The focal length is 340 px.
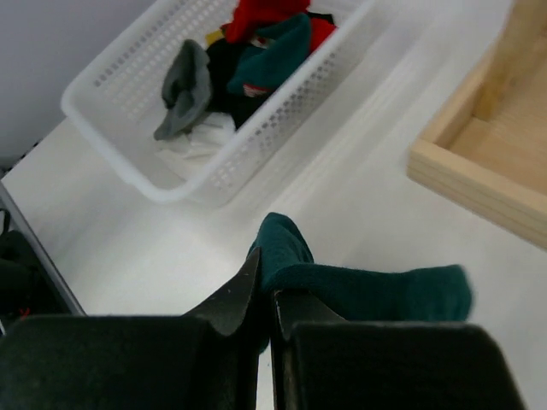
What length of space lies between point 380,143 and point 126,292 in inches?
13.06

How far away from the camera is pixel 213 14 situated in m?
0.469

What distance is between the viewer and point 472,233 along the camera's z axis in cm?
30.1

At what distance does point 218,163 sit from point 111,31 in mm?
503

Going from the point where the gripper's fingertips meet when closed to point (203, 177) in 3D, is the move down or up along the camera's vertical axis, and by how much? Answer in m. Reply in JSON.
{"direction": "up", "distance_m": 0.046}

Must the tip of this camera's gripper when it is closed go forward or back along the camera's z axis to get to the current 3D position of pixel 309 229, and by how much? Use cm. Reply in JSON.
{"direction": "forward", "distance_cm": 20.1}

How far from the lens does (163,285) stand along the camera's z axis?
1.218 ft

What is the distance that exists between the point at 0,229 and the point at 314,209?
1.525 ft

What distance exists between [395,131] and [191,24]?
31.3 centimetres

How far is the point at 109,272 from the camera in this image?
15.75 inches

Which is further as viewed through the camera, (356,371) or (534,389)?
(534,389)

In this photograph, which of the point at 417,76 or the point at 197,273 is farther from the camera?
the point at 417,76

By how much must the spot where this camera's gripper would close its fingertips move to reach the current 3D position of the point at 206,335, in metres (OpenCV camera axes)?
(-0.003, -0.007, -0.115)

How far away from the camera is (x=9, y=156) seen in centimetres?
60.4

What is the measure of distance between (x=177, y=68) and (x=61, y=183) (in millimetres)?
254

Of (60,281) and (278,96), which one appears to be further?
(60,281)

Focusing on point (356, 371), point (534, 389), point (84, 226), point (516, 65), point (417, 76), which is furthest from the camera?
point (84, 226)

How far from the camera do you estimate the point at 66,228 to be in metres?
0.453

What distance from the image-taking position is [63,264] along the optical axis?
42.8cm

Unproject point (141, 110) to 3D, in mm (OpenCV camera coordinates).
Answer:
(-185, -136, 466)

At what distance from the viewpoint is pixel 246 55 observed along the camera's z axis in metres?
0.393

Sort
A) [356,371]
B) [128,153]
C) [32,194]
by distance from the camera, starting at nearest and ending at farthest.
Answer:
[356,371]
[128,153]
[32,194]

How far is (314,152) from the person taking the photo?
15.31 inches

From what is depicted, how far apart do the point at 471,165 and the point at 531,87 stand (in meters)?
0.147

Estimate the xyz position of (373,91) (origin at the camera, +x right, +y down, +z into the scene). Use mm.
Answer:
(120, -140, 402)

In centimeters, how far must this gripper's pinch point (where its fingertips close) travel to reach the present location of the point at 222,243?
23.1

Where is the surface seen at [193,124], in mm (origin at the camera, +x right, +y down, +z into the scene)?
(-102, -107, 429)
